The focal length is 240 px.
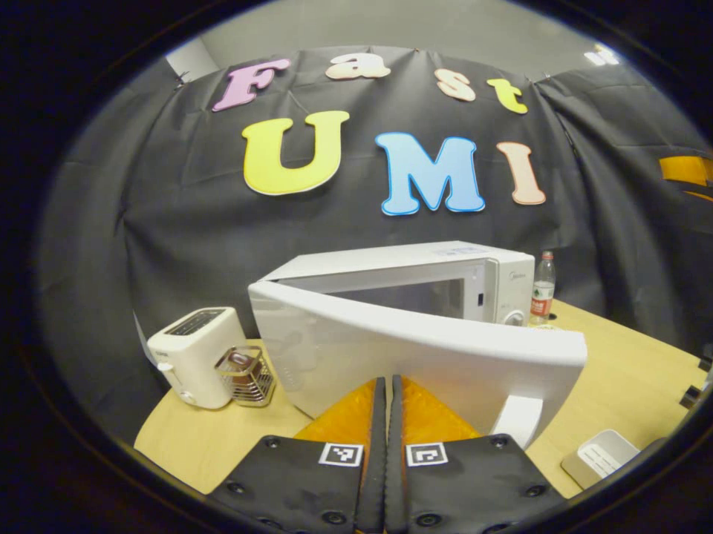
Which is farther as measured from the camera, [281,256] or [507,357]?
[281,256]

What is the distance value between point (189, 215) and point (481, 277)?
0.817 meters

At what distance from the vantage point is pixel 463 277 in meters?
0.339

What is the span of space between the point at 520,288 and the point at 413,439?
1.132ft

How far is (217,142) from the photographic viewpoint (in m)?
0.600

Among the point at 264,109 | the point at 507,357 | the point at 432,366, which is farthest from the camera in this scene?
the point at 264,109

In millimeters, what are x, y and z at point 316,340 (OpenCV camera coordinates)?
(-37, 73, 199)

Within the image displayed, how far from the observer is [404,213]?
0.690 m

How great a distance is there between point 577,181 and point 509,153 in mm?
460

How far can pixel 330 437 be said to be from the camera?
0.077 meters

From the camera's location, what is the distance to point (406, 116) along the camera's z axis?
64.9cm

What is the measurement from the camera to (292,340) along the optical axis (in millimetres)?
231

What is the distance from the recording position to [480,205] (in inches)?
27.32

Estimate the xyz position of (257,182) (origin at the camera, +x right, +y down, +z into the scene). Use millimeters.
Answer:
(-304, -283, 628)

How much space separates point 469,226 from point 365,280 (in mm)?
543

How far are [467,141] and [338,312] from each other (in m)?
0.845

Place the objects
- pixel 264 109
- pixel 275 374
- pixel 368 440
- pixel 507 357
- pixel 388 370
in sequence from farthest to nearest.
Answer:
pixel 264 109, pixel 275 374, pixel 388 370, pixel 507 357, pixel 368 440

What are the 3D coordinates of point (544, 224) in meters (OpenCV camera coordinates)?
(0.723, -0.197, 0.697)

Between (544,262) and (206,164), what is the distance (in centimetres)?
107.7

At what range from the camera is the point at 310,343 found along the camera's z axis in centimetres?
20.8

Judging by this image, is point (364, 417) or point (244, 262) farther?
point (244, 262)

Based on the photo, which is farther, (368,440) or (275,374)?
(275,374)

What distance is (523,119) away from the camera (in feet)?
2.215
